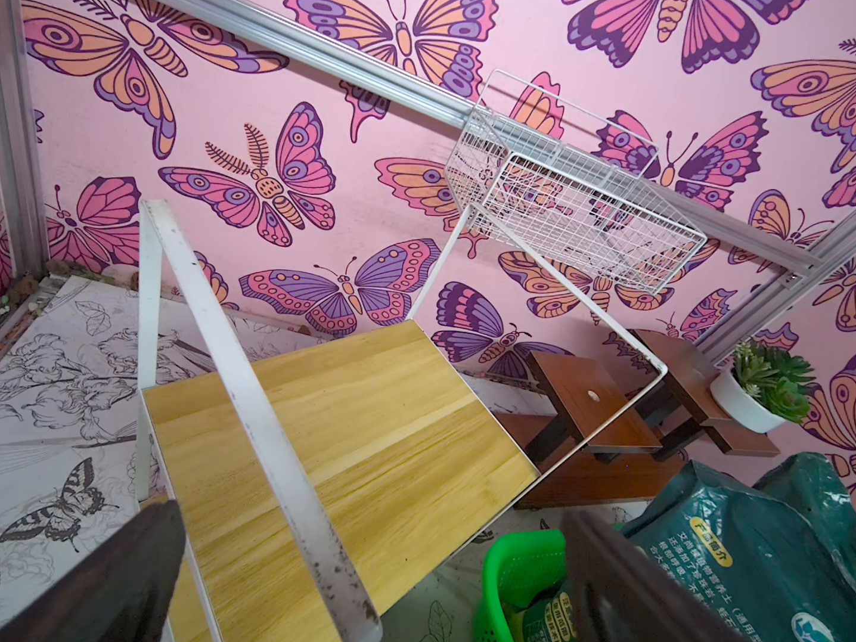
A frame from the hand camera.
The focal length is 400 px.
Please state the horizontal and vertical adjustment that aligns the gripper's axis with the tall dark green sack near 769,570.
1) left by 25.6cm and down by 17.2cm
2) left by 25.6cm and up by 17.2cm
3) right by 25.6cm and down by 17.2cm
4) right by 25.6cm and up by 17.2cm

3

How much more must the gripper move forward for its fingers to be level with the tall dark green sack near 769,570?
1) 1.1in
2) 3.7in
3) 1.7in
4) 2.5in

2

